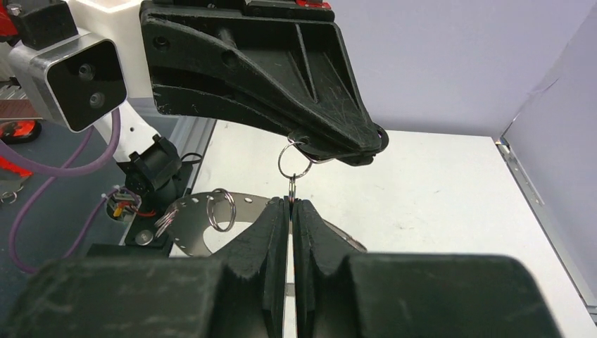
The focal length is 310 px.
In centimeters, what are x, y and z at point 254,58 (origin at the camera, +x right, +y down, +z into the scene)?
(-2.2, -5.7, 15.8)

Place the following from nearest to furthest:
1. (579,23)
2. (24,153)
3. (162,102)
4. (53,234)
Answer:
1. (162,102)
2. (53,234)
3. (579,23)
4. (24,153)

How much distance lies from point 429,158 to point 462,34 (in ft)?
0.881

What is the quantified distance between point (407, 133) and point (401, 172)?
0.140 m

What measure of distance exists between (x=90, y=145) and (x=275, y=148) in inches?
16.52

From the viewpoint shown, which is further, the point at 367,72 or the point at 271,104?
the point at 367,72

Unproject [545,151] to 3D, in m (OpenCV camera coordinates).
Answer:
(0.543, -0.037, 0.658)

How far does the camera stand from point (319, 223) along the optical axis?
10.7cm

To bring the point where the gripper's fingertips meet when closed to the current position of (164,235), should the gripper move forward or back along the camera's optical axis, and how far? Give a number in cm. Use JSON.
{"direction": "forward", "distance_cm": 39.3}

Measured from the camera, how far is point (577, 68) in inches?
23.16

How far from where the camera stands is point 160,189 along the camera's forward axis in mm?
532

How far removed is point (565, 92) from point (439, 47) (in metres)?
0.268

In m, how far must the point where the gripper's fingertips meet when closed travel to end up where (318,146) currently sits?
0.032

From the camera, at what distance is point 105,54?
0.158 meters

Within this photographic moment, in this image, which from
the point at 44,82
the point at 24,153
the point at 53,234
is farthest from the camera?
the point at 24,153

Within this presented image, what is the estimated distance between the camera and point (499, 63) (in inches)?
25.56

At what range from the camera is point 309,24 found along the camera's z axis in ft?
0.533

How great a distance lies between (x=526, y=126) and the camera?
2.352 feet

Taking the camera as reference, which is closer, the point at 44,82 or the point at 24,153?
the point at 44,82

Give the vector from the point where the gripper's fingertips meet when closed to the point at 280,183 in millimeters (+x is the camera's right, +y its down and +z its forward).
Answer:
(-30, 13, 496)

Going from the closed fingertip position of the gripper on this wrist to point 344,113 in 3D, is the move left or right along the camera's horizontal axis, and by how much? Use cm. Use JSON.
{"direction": "right", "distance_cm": 2.6}

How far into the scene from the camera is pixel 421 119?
772 millimetres

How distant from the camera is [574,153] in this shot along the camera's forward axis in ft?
1.926

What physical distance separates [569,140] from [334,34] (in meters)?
0.678

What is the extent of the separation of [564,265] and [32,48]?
77.5 cm

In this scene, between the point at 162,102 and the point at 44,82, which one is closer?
the point at 44,82

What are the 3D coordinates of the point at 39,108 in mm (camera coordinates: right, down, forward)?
(-131, -31, 154)
